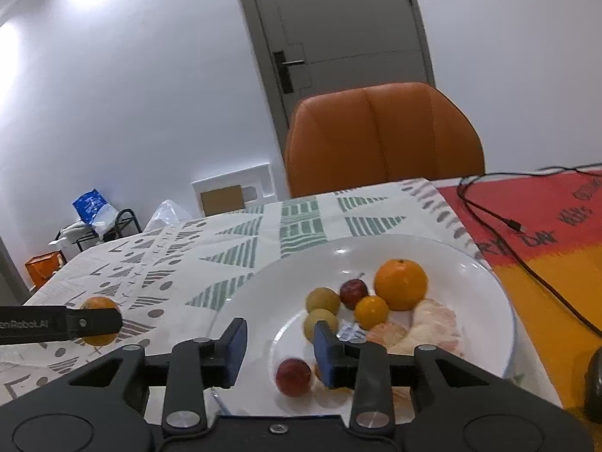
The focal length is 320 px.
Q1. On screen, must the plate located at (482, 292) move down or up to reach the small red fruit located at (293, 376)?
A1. down

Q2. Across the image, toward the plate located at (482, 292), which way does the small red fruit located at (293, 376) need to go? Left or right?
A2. right

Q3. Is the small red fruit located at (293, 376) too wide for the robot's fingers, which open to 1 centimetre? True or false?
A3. true

